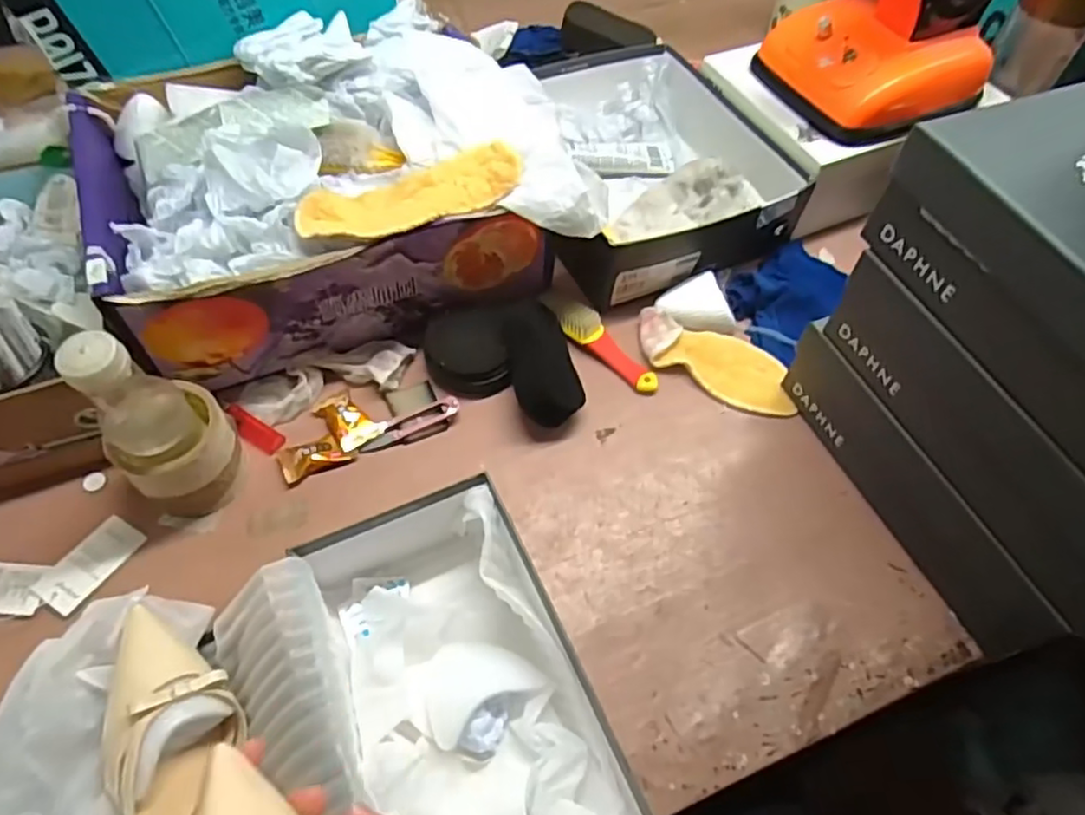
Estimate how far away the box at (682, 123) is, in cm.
79.1
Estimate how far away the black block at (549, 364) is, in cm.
66.4
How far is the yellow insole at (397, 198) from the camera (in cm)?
60.1
